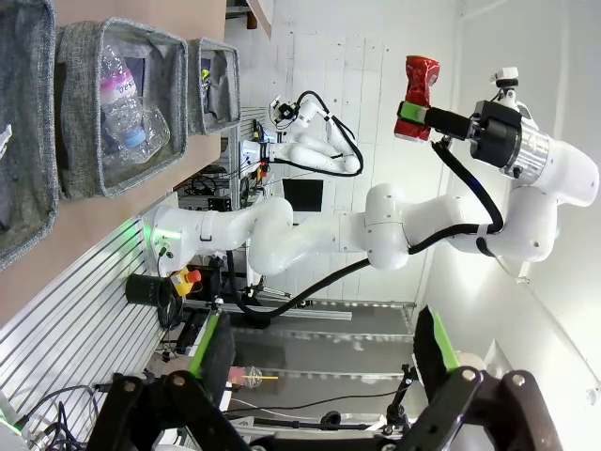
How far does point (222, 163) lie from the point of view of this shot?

I'd estimate 196 centimeters.

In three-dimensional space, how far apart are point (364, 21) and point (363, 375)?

Estimated: 350 centimeters.

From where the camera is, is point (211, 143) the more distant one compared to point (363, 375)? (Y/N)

N

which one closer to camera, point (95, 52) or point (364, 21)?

The nearer one is point (95, 52).

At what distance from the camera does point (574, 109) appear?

Depth: 143 centimeters.

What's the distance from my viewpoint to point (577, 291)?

143 centimeters, roughly.

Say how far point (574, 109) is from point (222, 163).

Roughly 215 centimeters in a straight line.

